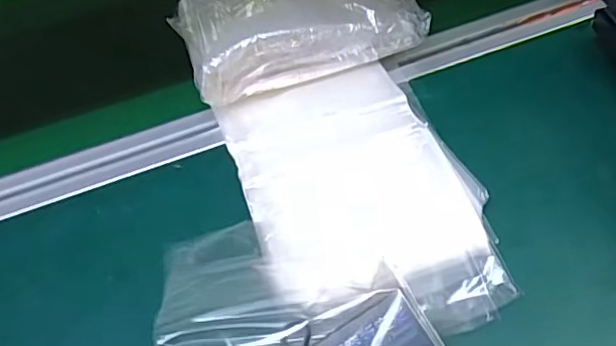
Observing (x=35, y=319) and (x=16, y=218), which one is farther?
(x=16, y=218)

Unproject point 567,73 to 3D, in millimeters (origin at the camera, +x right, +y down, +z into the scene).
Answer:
(190, -73, 419)

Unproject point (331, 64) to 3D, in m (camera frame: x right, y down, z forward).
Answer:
(0.018, -0.080, 0.435)

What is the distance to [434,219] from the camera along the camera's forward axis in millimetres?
350

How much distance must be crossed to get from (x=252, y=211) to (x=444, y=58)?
0.655ft

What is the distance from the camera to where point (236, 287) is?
0.314 metres

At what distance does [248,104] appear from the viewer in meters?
0.437

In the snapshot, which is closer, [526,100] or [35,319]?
[35,319]

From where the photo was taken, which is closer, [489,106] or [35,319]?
[35,319]

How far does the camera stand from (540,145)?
38.7 cm

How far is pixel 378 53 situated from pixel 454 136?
0.088m

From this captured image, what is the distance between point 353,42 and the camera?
0.430 metres

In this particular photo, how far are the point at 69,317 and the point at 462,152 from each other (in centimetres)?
26.5

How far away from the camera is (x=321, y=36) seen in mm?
423

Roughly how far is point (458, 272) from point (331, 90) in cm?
17.5

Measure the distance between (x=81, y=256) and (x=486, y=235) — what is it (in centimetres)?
25.1

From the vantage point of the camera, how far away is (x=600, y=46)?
1.384ft

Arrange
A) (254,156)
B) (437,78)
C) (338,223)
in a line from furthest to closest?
1. (437,78)
2. (254,156)
3. (338,223)

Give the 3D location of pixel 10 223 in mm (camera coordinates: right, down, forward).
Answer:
(-194, 33, 402)

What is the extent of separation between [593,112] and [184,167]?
11.24 inches

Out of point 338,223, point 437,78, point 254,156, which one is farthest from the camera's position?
point 437,78

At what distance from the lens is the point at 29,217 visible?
40.7 centimetres

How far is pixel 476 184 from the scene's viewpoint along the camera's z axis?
358 millimetres
